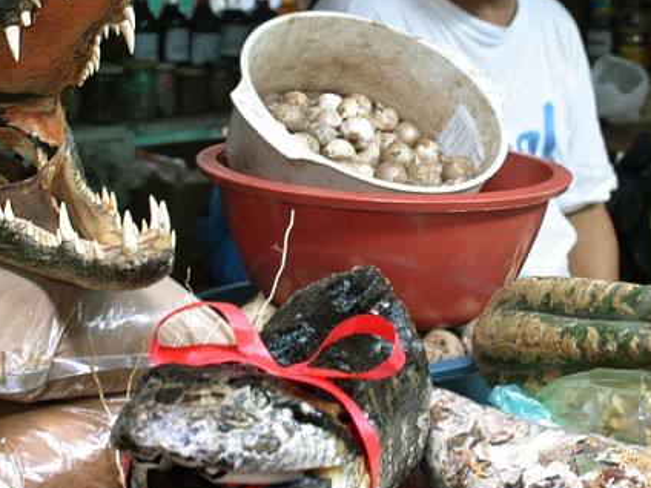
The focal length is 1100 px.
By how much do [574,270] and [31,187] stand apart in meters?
1.78

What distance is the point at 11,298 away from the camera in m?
1.27

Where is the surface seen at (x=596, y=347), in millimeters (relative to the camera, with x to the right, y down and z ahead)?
(324, 124, 1309)

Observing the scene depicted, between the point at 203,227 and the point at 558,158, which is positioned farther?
the point at 203,227

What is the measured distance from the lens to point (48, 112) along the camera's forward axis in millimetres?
1376

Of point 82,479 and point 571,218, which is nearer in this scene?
point 82,479

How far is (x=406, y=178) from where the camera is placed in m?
1.70

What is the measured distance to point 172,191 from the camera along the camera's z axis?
4.17 m

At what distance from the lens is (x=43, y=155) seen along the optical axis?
1.38 m

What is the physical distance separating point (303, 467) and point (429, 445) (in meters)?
0.33

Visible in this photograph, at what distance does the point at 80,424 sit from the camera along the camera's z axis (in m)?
1.31

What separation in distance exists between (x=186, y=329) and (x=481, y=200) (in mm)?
471

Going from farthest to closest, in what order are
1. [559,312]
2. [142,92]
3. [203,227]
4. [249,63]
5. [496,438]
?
1. [142,92]
2. [203,227]
3. [249,63]
4. [559,312]
5. [496,438]

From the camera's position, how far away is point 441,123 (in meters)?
1.87

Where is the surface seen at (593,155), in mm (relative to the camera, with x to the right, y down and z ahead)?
(703, -231, 2849)

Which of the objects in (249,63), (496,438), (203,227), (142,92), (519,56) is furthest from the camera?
(142,92)

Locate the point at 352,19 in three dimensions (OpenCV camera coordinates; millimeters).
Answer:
(45, -374, 1810)

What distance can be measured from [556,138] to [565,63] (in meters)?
0.26

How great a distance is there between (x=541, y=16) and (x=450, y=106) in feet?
3.73

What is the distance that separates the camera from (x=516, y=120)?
2.66 m

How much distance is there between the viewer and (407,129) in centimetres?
183

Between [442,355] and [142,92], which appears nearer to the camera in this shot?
[442,355]

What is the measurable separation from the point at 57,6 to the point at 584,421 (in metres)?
0.74
